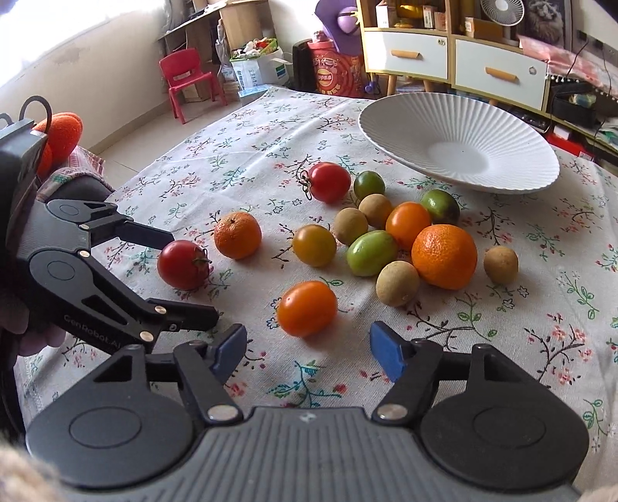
Q: what's the real distance the empty white ribbed plate at x=513, y=126 to the orange oval tomato at x=306, y=308
Answer in a sentence.
A: The straight-line distance between the empty white ribbed plate at x=513, y=126 and the orange oval tomato at x=306, y=308 is 310 mm.
Q: Quick one: depth of the red tomato at x=184, y=263? Answer in a sentence.
A: The red tomato at x=184, y=263 has a depth from the camera of 187 mm.
Q: From where this photo was taken, how far away is the orange oval tomato at x=306, y=308? Answer in a sentence.
A: The orange oval tomato at x=306, y=308 sits 154 mm from the camera.
Q: Can you see whether the mandarin at x=238, y=235 or the empty white ribbed plate at x=513, y=126 is farther from the camera? Answer in a sentence.
A: Ranking the mandarin at x=238, y=235 and the empty white ribbed plate at x=513, y=126 by depth, the farther comes out as the empty white ribbed plate.
